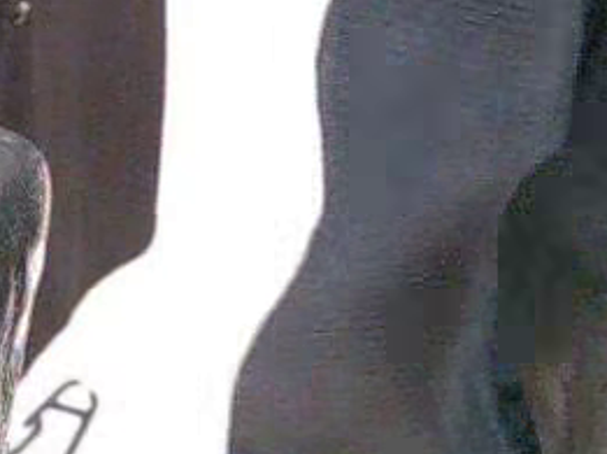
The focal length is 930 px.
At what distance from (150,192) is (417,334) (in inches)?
29.34

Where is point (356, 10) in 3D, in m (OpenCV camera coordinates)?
(0.005, -0.021, 0.089)

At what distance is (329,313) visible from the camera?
11.0 centimetres

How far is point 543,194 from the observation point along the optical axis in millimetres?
90

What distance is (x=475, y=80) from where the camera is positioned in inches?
3.66

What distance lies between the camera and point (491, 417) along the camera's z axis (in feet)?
0.363

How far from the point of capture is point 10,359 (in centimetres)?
8.5

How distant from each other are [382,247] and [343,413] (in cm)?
2.5

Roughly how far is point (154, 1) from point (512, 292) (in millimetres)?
614

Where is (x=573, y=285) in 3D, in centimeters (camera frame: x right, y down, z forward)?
(2.3, 0.5, 8.3)

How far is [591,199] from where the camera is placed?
8.6cm

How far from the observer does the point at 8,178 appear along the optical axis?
86mm

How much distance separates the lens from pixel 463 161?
3.86 inches

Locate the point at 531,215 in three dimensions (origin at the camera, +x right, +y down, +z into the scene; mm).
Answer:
(21, -1, 90)

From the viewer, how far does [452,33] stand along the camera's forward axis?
0.090 metres
